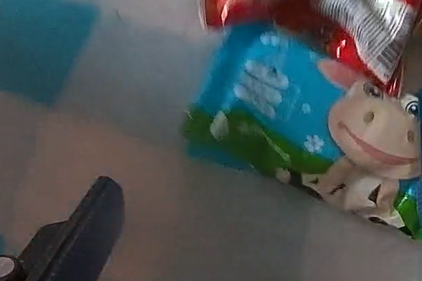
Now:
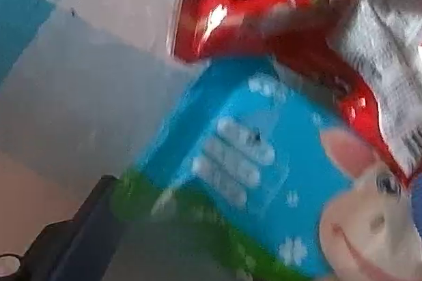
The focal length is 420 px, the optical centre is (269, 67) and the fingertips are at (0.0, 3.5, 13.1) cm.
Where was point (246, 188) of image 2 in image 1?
[273, 105]
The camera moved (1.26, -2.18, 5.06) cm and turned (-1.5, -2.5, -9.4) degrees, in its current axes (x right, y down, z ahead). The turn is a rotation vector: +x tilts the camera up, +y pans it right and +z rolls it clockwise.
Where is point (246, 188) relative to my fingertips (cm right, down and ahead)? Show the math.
In image 1: (273, 105)
Lens distortion: small
Corrected for the turn = (273, 105) rotated by (1.5, 2.5, 9.4) degrees = (286, 96)
Shift in y = 96 - 188 = -92 px
Pixels from centre = 96 - 67 = 29 px
Depth = (focal length * move down - pixels from centre * move ahead) / shift = (420 * (-2.18) - 29 * 5.06) / (-92) = (-915.6 - 146.74) / (-92) = -1062.34 / (-92) = 11.5 cm
Right of the camera = (x - centre x) * depth / focal length = (246 - 269) * 11.5 / 420 = -0.6 cm
Down from the camera = (y - centre y) * depth / focal length = (188 - 67) * 11.5 / 420 = 3.3 cm
Offset = (right, down, depth) - fingertips = (-0.6, 3.3, 11.5) - (0.0, 3.5, 13.1) = (-0.6, -0.2, -1.6) cm
Is that point where the fingertips would close? yes
